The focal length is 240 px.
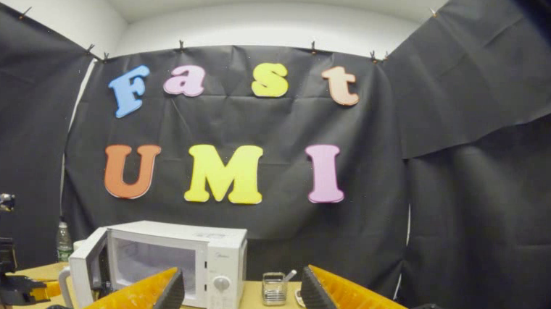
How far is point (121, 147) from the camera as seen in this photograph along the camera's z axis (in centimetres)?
95.2

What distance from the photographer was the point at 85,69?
944mm

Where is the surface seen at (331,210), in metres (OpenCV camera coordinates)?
(0.262, 0.282, 1.003)

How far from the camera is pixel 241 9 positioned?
5.782 ft

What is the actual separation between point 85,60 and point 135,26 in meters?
1.207

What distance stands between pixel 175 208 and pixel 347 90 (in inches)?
44.07

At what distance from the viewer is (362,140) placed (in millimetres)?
1097

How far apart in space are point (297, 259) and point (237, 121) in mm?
799

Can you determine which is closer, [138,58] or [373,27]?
[138,58]

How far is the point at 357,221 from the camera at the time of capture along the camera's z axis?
0.987 metres

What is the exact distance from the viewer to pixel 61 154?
79.8cm

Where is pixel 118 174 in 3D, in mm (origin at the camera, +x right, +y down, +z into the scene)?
(-742, 94, 917)

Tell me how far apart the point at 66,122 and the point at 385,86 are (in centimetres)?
177.5

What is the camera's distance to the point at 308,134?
111.6cm

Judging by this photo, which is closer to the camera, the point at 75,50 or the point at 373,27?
the point at 75,50

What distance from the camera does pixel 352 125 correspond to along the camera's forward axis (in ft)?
3.631

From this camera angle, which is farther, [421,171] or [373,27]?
[373,27]

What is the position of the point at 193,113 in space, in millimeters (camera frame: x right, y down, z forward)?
(-407, -244, 1117)

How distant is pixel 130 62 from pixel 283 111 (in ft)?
3.097

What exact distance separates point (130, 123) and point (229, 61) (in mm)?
681

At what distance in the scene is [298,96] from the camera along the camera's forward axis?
1185 mm
